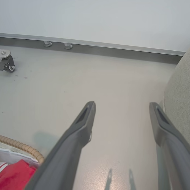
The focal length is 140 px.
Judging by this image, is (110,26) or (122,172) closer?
(122,172)

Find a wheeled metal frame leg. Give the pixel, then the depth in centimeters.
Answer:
(6, 63), 56.3 centimeters

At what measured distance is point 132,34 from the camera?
49.4 cm

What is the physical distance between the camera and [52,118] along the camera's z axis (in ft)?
1.513

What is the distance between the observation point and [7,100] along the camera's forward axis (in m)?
0.523

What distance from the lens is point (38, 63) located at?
632mm

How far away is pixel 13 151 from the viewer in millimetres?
284

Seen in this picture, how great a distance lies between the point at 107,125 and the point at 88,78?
21.6 centimetres

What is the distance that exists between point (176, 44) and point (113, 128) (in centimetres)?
39.7

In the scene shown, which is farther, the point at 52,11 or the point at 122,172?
the point at 52,11

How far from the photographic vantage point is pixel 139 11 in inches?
16.86

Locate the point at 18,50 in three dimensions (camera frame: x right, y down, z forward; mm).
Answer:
(-359, -212, 699)

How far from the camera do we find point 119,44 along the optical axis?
0.543 meters

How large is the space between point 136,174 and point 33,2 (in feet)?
2.101

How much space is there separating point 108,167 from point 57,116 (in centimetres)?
22.4

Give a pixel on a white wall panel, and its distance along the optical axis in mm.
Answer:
(95, 18), 485 mm

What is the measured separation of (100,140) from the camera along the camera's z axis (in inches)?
15.77

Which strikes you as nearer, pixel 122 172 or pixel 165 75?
pixel 122 172

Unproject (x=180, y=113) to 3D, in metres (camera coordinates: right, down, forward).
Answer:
(0.150, 0.033, 0.218)
